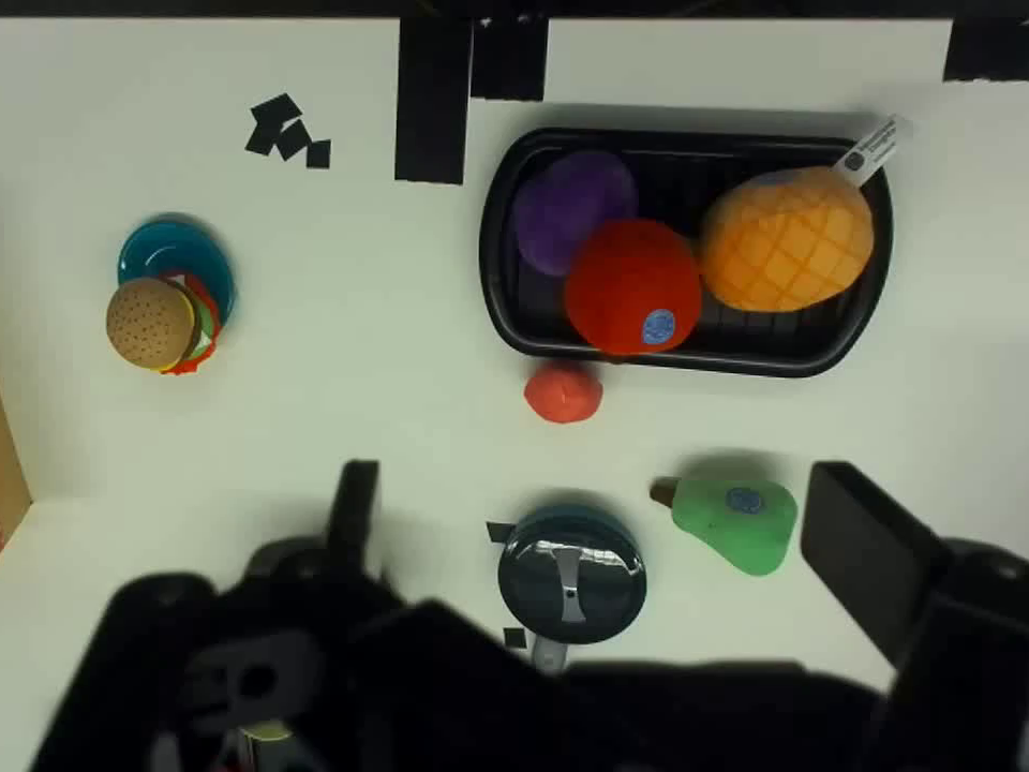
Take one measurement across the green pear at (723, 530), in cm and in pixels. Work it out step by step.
Real size ~ 5.3 cm
Endpoints: (722, 557), (725, 481)
Size in the image = sqrt((725 - 722)**2 + (557 - 481)**2) = 76 px
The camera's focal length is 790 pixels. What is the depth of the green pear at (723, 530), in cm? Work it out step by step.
Depth = focal length * real size / size in the image = 790 * 5.3 / 76 = 55.1 cm
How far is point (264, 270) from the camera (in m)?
0.607
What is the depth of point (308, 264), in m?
0.598
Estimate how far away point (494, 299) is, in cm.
55.3
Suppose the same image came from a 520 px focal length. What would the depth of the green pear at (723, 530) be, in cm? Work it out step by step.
Depth = focal length * real size / size in the image = 520 * 5.3 / 76 = 36.3 cm
